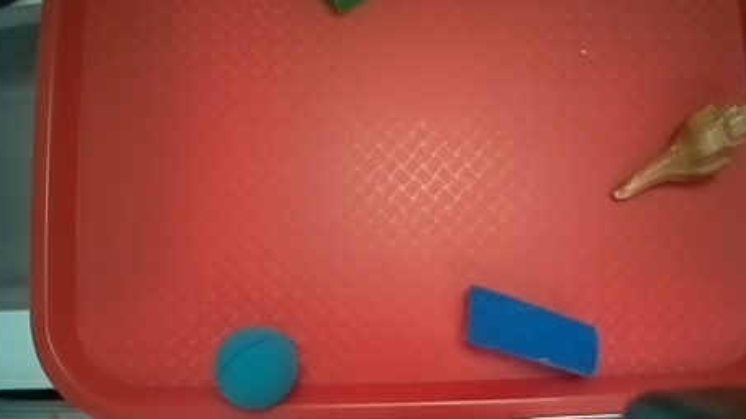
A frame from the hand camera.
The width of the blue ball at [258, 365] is forty-three millimetres.
